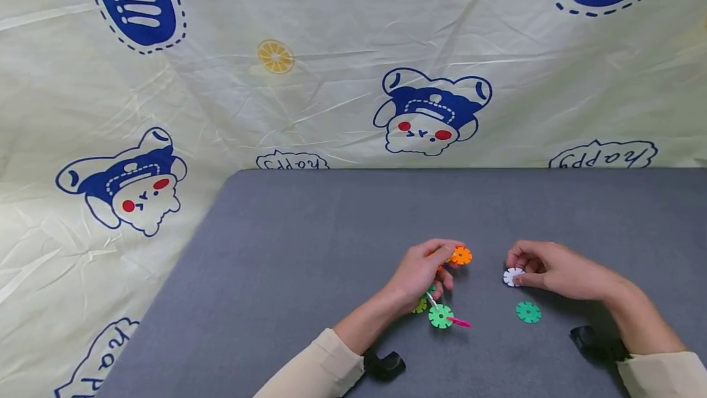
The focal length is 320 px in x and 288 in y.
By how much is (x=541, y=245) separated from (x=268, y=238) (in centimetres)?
46.9

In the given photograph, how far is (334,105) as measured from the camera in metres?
0.588

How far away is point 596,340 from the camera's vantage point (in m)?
0.399

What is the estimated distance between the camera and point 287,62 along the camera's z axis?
52.6cm

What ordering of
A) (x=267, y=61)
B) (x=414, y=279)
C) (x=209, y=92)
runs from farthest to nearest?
(x=209, y=92) > (x=267, y=61) > (x=414, y=279)

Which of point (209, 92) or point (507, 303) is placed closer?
point (507, 303)

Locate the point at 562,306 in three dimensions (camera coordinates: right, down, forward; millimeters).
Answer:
(302, 172, 460)

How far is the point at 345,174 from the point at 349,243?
208 mm

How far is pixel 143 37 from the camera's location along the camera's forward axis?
19.71 inches

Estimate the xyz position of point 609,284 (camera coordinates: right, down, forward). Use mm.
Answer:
(299, 111, 370)

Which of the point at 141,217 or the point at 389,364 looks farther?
the point at 141,217

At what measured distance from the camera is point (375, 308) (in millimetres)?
407

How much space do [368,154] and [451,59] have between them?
269 millimetres

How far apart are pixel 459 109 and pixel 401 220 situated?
24.3 cm

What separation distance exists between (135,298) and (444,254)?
50.5cm

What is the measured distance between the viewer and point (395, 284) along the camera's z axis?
421 mm

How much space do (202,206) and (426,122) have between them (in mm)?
514

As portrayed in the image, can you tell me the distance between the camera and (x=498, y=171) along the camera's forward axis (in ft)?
2.176

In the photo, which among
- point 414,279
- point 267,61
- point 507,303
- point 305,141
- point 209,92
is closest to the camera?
point 414,279

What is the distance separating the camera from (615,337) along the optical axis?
381 millimetres

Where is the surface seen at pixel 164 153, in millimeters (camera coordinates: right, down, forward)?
(-334, -89, 572)

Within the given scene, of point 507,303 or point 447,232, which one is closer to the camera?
point 507,303

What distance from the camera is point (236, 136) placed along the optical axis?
69.8 centimetres
